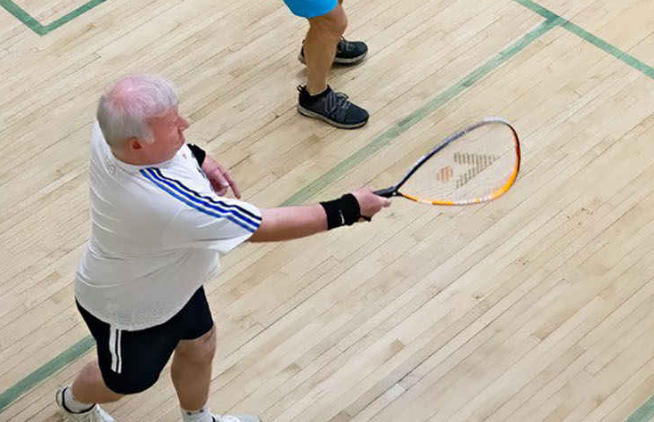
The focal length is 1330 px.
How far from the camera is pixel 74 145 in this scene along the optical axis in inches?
173

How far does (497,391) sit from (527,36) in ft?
5.13

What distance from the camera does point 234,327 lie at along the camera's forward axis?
12.6 feet

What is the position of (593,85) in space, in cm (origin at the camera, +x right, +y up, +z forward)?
(90, 43, 462)

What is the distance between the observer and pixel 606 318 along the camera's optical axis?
392cm

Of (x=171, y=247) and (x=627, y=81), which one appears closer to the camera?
(x=171, y=247)

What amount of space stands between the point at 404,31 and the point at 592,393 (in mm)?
1635

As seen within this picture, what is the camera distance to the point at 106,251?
292cm

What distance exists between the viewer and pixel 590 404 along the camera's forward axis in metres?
3.71

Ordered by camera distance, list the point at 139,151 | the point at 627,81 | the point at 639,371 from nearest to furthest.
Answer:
the point at 139,151
the point at 639,371
the point at 627,81

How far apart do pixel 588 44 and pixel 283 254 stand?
1.46 metres

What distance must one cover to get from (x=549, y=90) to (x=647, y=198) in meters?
0.56

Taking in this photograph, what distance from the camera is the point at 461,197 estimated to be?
369cm

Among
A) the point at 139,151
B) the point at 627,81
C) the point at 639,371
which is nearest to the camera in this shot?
the point at 139,151

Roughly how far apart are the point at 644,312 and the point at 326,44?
1.26 m

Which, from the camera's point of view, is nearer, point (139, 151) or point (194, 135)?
point (139, 151)

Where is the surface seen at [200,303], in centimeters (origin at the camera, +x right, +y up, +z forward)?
(-30, -22, 319)

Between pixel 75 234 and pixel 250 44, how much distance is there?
3.56 ft

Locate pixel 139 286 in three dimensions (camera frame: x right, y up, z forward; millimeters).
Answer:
(-417, -168, 2955)

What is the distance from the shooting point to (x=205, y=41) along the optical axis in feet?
15.7

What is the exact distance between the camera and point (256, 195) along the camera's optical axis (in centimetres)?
426

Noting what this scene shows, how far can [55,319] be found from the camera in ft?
12.7

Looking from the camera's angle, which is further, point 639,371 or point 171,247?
point 639,371
